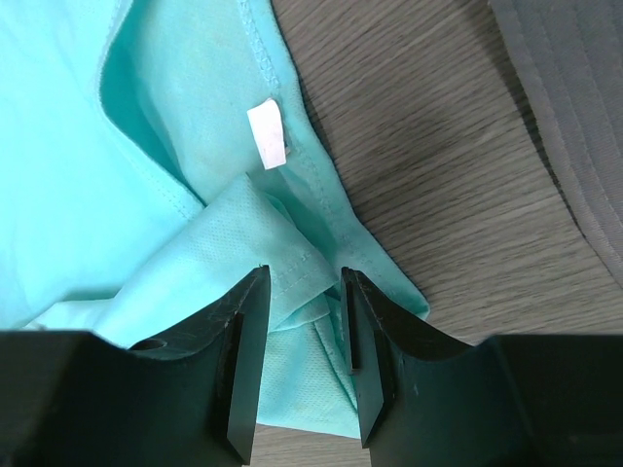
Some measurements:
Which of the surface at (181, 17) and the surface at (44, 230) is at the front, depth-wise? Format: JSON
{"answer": "surface at (181, 17)"}
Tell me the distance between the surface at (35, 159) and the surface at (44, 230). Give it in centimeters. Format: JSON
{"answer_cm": 4.7}
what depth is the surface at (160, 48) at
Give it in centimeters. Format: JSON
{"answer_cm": 16.5}
